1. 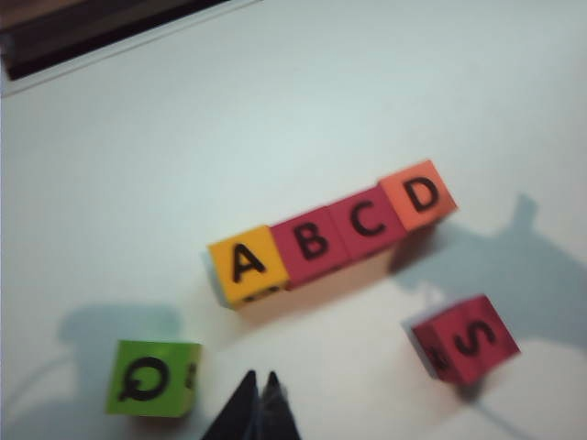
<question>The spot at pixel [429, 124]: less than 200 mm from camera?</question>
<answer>No</answer>
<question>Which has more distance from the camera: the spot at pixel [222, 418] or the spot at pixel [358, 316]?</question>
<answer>spot at pixel [358, 316]</answer>
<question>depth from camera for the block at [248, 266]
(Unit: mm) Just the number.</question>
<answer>324</answer>
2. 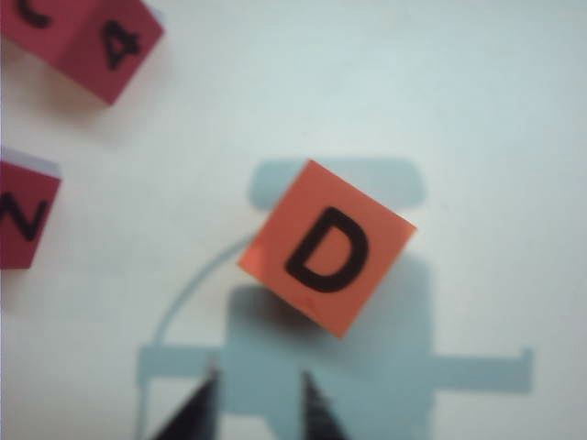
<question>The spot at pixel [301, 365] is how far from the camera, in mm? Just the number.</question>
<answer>207</answer>
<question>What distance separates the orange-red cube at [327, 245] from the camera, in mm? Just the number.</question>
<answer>161</answer>
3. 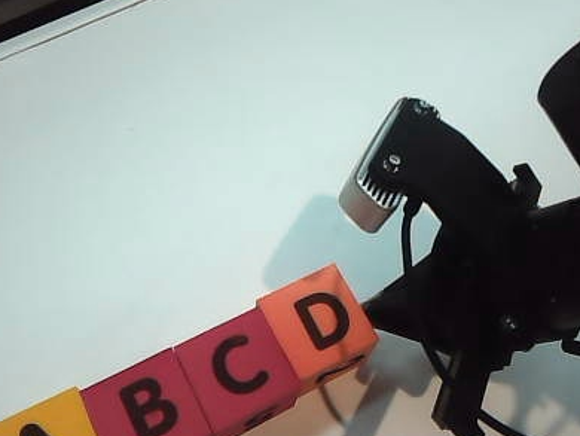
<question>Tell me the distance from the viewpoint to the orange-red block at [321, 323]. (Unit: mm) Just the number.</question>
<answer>364</answer>
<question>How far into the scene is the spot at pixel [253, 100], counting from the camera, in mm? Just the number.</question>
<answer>491</answer>
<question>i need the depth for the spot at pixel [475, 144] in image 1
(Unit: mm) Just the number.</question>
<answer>424</answer>
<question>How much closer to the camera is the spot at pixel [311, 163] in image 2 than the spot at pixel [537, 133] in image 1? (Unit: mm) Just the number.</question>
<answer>267</answer>
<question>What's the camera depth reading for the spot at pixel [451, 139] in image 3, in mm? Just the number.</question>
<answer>297</answer>
